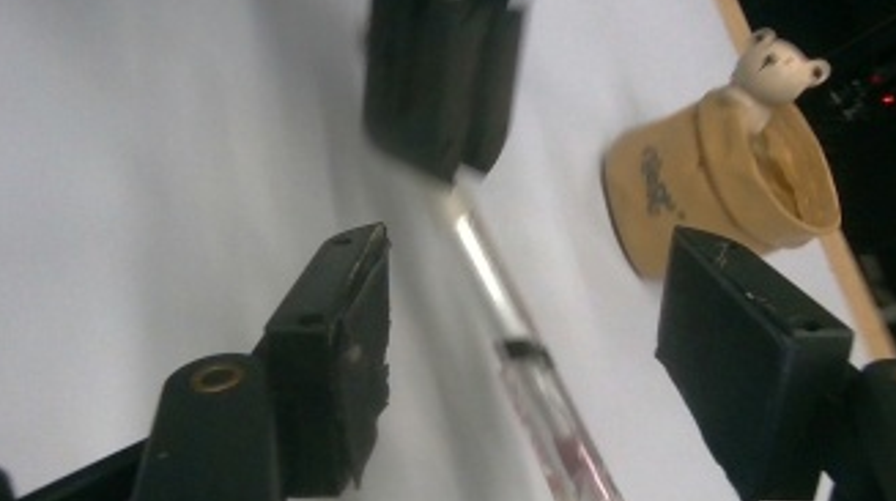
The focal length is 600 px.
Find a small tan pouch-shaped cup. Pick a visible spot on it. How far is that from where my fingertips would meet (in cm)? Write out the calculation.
Where the fingertips would meet: at (515, 275), depth ≈ 11.2 cm
Small tan pouch-shaped cup: at (724, 179), depth ≈ 24.2 cm
Forward = object depth − fingertip depth = 24.2 − 11.2 = 13.0 cm
Right of the fingertips ≈ 9.6 cm
Down from the fingertips ≈ -3.1 cm
Straight-line distance = √(forward² + right² + down²) = √(13.0² + 9.6² + (-3.1)²) = 16.5 cm
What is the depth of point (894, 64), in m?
1.72
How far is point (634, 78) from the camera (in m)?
0.36
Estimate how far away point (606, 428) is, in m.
0.24
